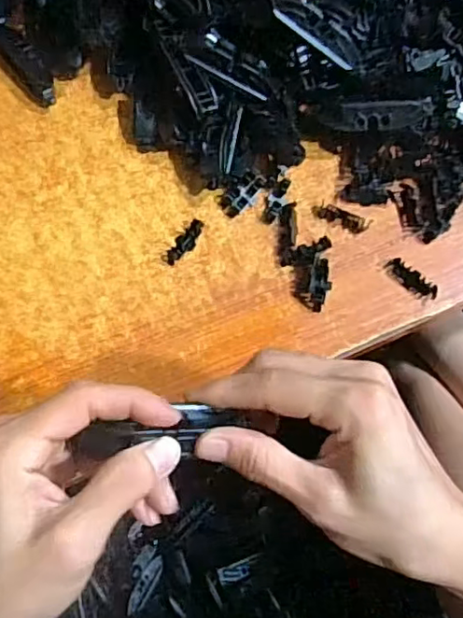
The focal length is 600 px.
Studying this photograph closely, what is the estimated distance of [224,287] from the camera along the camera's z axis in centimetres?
39.2

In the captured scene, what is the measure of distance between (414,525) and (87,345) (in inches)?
8.59

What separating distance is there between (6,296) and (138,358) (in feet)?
0.31

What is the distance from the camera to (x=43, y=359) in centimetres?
36.9

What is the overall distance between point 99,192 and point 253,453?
23.2 cm

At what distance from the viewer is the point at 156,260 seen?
394mm

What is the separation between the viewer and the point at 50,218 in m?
0.40

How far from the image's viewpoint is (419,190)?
1.358 feet

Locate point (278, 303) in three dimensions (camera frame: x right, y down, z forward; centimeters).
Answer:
(2.9, -0.4, 39.0)

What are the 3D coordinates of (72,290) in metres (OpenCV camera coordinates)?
(-0.104, -0.013, 0.384)

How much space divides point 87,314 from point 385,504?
0.22m

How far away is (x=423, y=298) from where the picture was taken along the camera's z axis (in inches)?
15.47

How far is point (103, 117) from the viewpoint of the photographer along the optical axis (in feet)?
1.40

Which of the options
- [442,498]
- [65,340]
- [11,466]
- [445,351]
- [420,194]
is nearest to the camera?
[11,466]

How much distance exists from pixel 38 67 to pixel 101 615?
23.43 inches

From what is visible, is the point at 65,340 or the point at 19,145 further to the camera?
the point at 19,145

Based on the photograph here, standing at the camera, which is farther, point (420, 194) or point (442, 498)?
point (420, 194)

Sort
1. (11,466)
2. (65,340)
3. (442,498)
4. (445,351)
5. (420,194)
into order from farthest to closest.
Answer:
(445,351)
(420,194)
(65,340)
(442,498)
(11,466)

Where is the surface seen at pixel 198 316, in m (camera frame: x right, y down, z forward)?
(-0.022, 0.003, 0.385)

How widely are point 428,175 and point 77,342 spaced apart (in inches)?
10.24

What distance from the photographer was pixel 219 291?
1.282ft

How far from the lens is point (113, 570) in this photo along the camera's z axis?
717 mm

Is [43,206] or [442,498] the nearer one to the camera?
[442,498]
